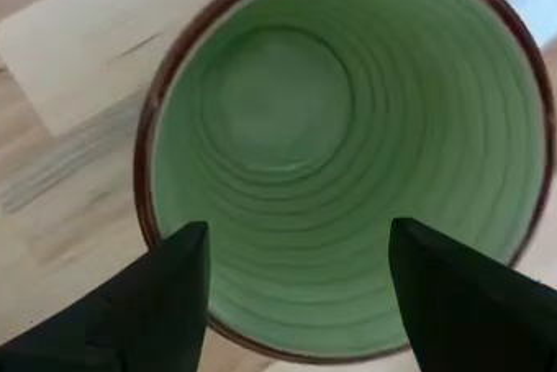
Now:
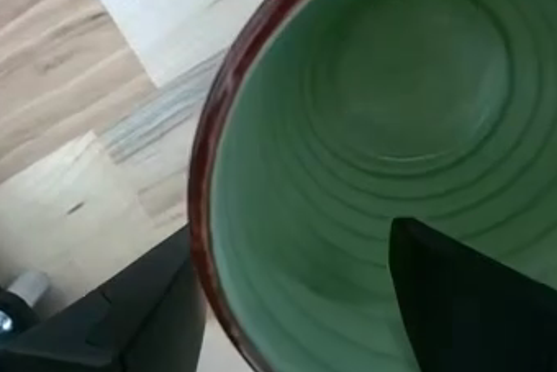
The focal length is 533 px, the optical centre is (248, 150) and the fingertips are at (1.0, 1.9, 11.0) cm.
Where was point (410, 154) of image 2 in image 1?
[282, 165]
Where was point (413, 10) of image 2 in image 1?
[274, 49]
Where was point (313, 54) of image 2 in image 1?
[201, 89]
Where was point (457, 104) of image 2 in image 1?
[315, 123]
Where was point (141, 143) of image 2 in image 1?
[36, 191]
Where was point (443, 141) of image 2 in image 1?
[306, 153]
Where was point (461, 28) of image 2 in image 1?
[312, 62]
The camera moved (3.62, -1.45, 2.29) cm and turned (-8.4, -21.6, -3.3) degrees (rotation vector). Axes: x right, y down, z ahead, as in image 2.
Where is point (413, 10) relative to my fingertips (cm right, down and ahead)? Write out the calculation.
In image 1: (274, 49)
Lens distortion: small
Corrected for the turn = (274, 49) rotated by (8.4, 21.6, 3.3) degrees = (505, -42)
Shift in x = 505 - 413 = 92 px
Pixels from centre = 505 - 248 = 257 px
Depth = (focal length * move right - pixels from centre * move ahead) / shift = (533 * 3.62 - 257 * 2.29) / 92 = (1929.46 - 588.53) / 92 = 1340.93 / 92 = 14.6 cm
Right of the camera = (x - centre x) * depth / focal length = (413 - 248) * 14.6 / 533 = 4.5 cm
Down from the camera = (y - centre y) * depth / focal length = (10 - 150) * 14.6 / 533 = -3.8 cm
Offset = (right, down, depth) - fingertips = (4.5, -3.8, 14.6) - (1.0, 1.9, 11.0) = (3.5, -5.7, 3.6) cm
If I closed now, would that point be between the fingertips? no
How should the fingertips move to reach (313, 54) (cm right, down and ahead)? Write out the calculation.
In image 1: (201, 89)
Lens distortion: small
Corrected for the turn = (201, 89) rotated by (8.4, 21.6, 3.3) degrees = (415, 6)
Shift in x = 415 - 313 = 102 px
Pixels from centre = 415 - 248 = 167 px
Depth = (focal length * move right - pixels from centre * move ahead) / shift = (533 * 3.62 - 167 * 2.29) / 102 = (1929.46 - 382.43) / 102 = 1547.03 / 102 = 15.2 cm
Right of the camera = (x - centre x) * depth / focal length = (313 - 248) * 15.2 / 533 = 1.9 cm
Down from the camera = (y - centre y) * depth / focal length = (54 - 150) * 15.2 / 533 = -2.7 cm
Offset = (right, down, depth) - fingertips = (1.9, -2.7, 15.2) - (1.0, 1.9, 11.0) = (0.9, -4.6, 4.2) cm
If I closed now, would that point be between the fingertips? no
